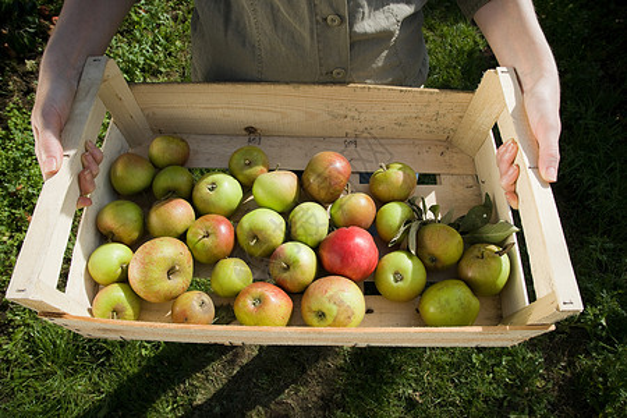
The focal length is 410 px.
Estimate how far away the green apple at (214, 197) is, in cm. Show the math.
Endpoints: (191, 194), (243, 194)
True size ≈ 6.7 cm
Size in pixels = 243 - 191 = 52 px
Depth = focal length · true size / size in pixels = 410 · 6.7 / 52 = 52.8 cm
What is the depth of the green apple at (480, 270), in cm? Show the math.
Endpoints: (457, 270), (510, 270)
True size ≈ 6.3 cm
Size in pixels = 510 - 457 = 53 px
Depth = focal length · true size / size in pixels = 410 · 6.3 / 53 = 48.7 cm
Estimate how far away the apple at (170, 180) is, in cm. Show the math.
Endpoints: (152, 182), (194, 182)
True size ≈ 5.5 cm
Size in pixels = 194 - 152 = 42 px
Depth = focal length · true size / size in pixels = 410 · 5.5 / 42 = 53.7 cm
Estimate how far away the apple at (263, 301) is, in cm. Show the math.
Endpoints: (233, 305), (293, 305)
True size ≈ 6.8 cm
Size in pixels = 293 - 233 = 60 px
Depth = focal length · true size / size in pixels = 410 · 6.8 / 60 = 46.5 cm
